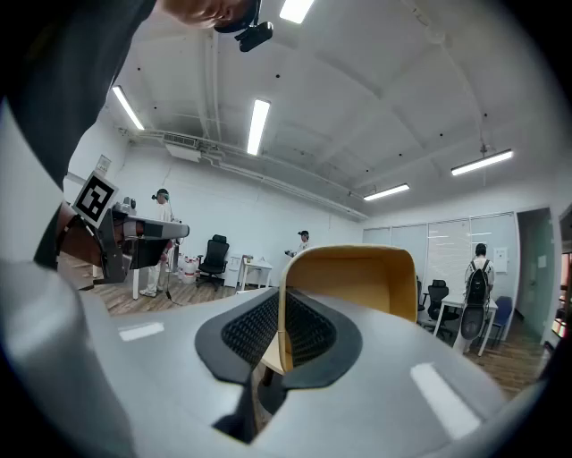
Could you check which is nearer to the camera, the point at (377, 224) or the point at (228, 148)?
=> point at (228, 148)
How far away from the viewer does the point at (188, 222) sit? [m] Leave out the unit.
=> 3.07
Give the 3D distance separating the point at (228, 148) and the point at (330, 136). [m] Leave out the unit.
=> 2.50
